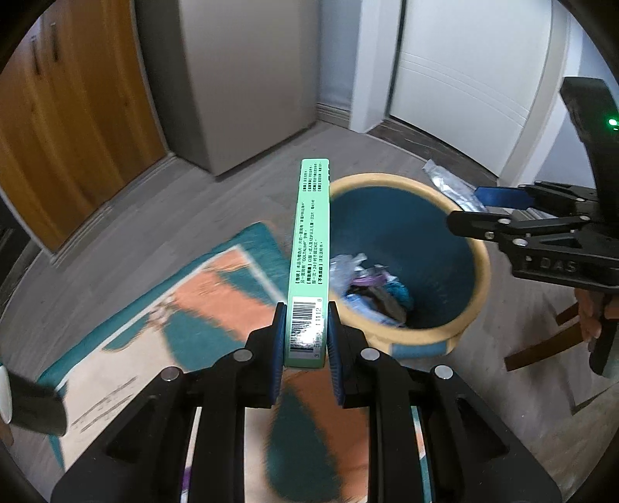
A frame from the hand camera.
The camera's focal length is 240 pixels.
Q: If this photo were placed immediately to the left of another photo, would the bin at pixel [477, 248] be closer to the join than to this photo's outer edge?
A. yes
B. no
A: A. yes
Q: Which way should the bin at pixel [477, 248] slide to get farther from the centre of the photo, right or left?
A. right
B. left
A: A. right
